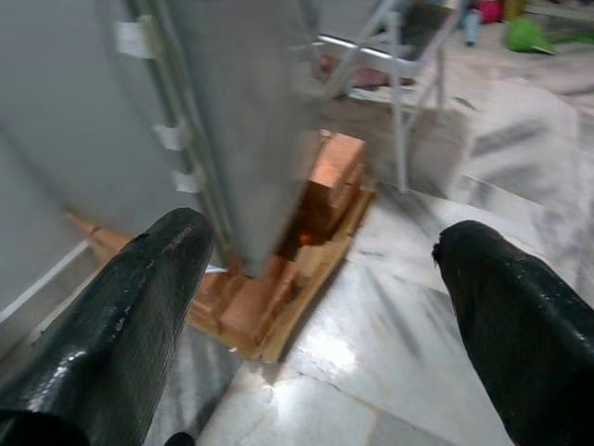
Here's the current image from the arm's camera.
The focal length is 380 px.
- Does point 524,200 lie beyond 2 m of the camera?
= Nope
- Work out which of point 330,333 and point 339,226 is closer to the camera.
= point 330,333
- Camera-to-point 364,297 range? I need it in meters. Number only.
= 0.915
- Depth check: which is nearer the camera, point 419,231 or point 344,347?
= point 344,347
